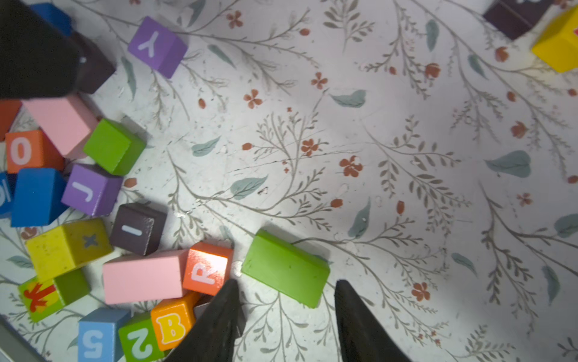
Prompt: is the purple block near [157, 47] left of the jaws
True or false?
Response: True.

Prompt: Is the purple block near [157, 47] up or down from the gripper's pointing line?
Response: Up.

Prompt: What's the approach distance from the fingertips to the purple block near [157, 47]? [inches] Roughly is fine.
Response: Approximately 4 inches.

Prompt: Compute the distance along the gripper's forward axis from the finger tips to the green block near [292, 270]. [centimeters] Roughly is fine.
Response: 4 centimeters.

